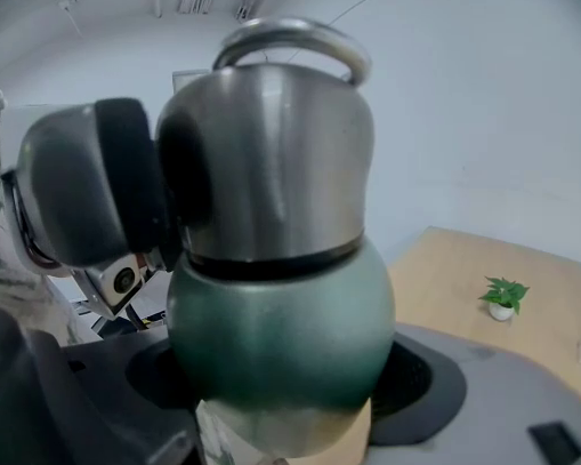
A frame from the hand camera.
1. The surface at (416, 323) from the surface at (368, 97), distance? Roughly is fine. Spell it out.
one hundred twenty-one centimetres
2. Okay, the surface at (416, 323) versus the surface at (368, 97): which one's closer to the camera?
the surface at (416, 323)
3. How far is the surface at (386, 129) from me, looking through this camera? Roughly is fine. Spell it out.
eighty-seven centimetres
4. Quick one: depth of the surface at (373, 95)? Roughly is fine. Spell it out.
eighty-four centimetres
